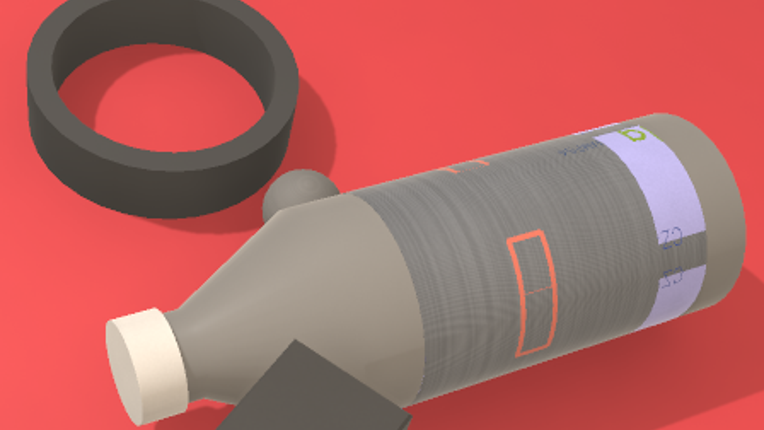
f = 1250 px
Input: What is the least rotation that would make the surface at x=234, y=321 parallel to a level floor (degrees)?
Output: about 31 degrees
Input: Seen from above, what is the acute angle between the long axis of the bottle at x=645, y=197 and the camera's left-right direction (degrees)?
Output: about 27 degrees
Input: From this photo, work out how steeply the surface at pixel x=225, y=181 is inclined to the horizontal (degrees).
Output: about 90 degrees
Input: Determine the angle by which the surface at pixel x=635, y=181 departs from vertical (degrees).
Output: about 81 degrees
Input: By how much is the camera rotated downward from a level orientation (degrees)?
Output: about 48 degrees
